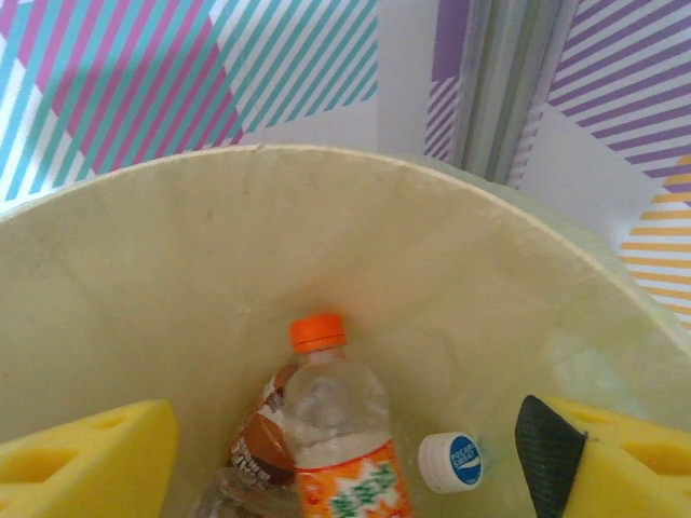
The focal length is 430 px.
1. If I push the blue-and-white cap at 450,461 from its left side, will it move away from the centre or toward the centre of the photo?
away from the centre
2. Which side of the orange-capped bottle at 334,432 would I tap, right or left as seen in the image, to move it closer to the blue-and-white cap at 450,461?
left
